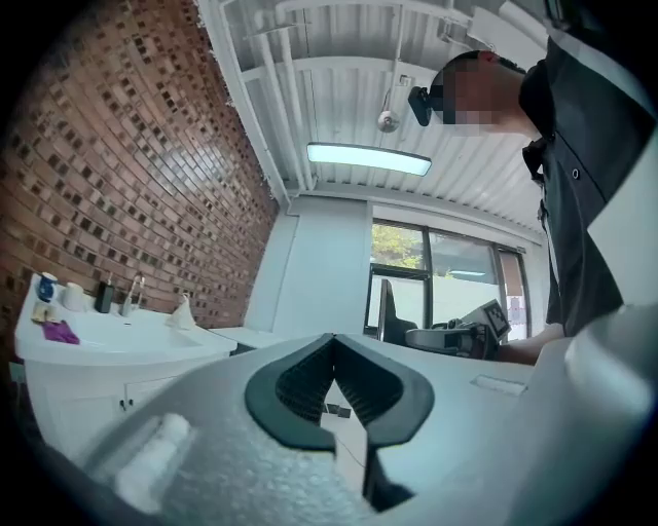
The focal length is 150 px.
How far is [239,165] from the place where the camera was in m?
1.19

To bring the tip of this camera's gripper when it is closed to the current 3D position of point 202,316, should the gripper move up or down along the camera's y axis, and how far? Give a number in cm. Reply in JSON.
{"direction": "down", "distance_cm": 43.0}

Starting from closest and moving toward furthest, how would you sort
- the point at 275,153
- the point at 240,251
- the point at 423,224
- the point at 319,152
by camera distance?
the point at 319,152
the point at 240,251
the point at 275,153
the point at 423,224

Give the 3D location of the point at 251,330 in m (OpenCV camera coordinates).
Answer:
(-0.892, 0.800, 1.513)

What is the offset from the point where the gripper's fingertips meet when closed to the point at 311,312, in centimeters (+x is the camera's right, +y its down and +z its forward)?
(-24.4, 55.6, 155.0)

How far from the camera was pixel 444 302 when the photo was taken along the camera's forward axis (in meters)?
1.95

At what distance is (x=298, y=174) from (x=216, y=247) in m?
1.29

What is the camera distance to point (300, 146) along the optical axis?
1.44 m

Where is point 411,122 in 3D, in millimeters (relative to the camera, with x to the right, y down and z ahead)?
(827, -1414, 1213)

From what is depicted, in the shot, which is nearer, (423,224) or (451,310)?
(451,310)

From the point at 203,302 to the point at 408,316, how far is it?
7.541ft

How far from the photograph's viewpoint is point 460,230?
7.294 ft

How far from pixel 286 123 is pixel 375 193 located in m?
1.46

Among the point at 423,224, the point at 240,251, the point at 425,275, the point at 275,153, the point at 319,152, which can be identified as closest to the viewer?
the point at 319,152

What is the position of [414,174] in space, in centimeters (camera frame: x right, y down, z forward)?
(83.6, -85.3, 136.3)

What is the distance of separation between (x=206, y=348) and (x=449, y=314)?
2704 millimetres

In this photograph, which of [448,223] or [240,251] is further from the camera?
[448,223]

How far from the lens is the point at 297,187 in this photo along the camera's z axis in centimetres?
219.0

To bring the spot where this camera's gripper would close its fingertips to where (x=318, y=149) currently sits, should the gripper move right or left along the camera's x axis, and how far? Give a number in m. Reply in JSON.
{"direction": "left", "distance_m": 0.142}

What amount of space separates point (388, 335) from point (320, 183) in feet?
7.78

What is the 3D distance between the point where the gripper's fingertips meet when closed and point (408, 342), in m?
0.16

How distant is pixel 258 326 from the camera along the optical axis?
5.258 ft

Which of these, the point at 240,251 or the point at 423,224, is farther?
the point at 423,224

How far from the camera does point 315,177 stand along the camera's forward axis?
2.12m

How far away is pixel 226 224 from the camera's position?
1210 mm

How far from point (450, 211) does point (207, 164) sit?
116.06 inches

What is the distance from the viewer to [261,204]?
171.9 cm
